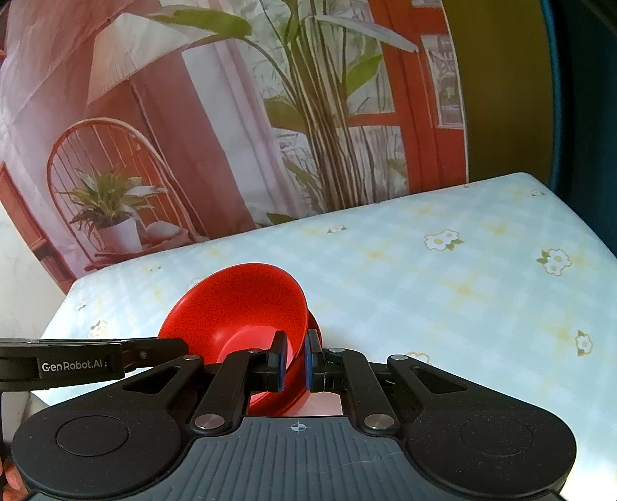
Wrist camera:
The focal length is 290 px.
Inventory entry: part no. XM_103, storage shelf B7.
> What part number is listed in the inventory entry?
XM_103
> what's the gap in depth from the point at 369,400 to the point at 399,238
0.26 meters
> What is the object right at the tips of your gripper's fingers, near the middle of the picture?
It is a red bowl, tilted on its side.
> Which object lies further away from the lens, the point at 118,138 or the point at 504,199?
the point at 118,138
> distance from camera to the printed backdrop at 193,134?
0.42 meters
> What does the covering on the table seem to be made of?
It seems to be made of cloth or a thin plastic sheet with a printed flower pattern.
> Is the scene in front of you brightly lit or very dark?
Brightly lit
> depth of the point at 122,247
0.60 meters
